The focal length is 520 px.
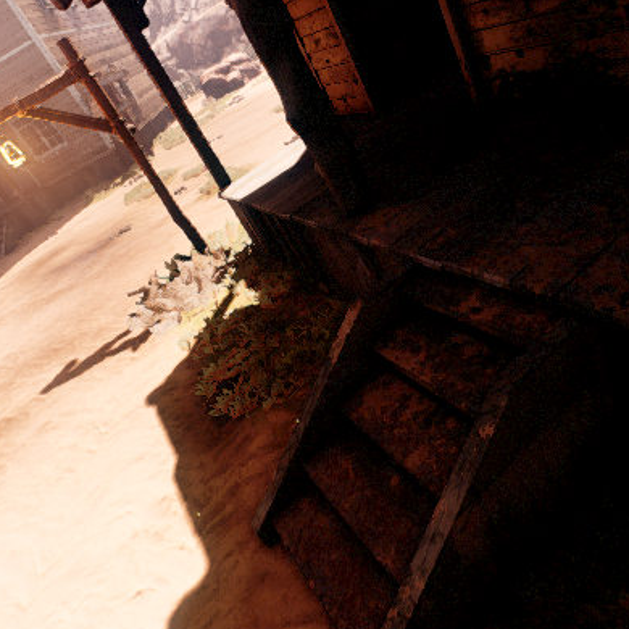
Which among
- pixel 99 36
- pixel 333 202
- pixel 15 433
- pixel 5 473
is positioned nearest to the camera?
pixel 333 202

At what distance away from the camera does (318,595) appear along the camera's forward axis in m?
2.72

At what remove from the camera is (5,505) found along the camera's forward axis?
199 inches

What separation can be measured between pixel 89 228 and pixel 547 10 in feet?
42.0

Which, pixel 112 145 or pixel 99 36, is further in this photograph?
pixel 99 36

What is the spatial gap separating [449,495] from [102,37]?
23970 millimetres

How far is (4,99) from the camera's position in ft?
55.6

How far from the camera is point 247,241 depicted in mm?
7339

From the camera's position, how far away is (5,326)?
1003 cm

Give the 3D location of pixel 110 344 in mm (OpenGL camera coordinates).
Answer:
(-2709, -360, -6938)

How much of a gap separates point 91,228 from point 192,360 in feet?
31.9

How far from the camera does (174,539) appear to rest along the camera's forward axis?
3689 mm

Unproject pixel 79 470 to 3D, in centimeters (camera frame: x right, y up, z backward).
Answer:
(-216, -140, -492)

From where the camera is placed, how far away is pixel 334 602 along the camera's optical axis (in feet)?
8.71

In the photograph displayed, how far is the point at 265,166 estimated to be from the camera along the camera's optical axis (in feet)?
20.9

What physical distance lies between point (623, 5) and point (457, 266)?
2066mm

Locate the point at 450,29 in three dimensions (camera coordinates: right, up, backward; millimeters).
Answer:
(1146, 2401, -4116)

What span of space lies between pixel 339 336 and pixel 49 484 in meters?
3.50

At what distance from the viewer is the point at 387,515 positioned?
2.68 m

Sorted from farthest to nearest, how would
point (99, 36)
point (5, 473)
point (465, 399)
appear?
point (99, 36)
point (5, 473)
point (465, 399)

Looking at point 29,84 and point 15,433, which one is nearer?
point 15,433

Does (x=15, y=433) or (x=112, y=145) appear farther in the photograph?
(x=112, y=145)

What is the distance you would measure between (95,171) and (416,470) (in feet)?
62.5
